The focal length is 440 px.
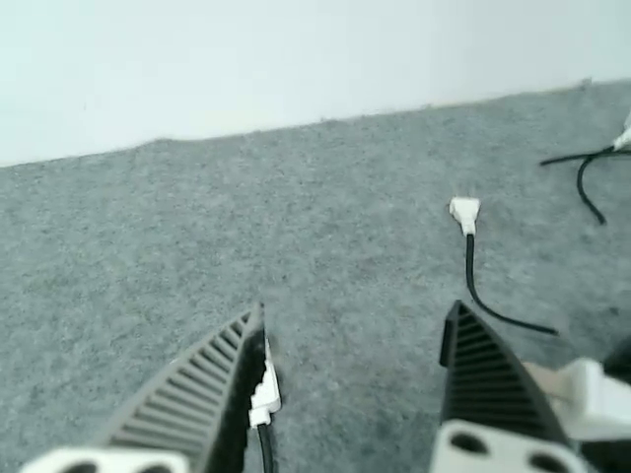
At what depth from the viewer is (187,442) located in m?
0.078

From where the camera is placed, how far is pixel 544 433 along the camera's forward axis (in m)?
0.074

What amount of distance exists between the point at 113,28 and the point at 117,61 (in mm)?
31

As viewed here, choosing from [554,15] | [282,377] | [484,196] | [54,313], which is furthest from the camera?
[554,15]

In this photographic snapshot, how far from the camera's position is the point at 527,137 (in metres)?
0.456

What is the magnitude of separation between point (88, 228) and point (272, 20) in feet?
0.855

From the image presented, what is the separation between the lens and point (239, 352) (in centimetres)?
10.2

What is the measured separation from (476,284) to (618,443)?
220 millimetres

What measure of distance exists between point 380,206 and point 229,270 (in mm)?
144

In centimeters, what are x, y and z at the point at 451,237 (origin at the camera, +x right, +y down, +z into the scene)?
(11.1, 0.0, 36.1)

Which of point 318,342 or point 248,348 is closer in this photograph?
point 248,348

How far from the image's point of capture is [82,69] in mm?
427

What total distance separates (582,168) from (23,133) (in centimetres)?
54.8

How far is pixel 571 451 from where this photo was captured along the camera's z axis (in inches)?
2.79

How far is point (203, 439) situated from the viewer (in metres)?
0.079

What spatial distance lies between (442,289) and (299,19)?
0.292 meters

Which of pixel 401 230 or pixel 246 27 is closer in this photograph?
pixel 401 230

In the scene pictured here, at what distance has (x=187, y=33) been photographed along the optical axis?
423 millimetres

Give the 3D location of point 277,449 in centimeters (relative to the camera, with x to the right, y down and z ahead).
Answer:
(-2.1, 12.0, 25.2)

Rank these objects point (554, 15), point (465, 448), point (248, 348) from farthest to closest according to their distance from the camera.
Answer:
point (554, 15) > point (248, 348) > point (465, 448)

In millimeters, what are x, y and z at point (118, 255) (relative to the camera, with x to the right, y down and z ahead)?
(-165, 15, 378)

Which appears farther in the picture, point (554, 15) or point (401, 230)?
point (554, 15)

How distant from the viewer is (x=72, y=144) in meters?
0.473
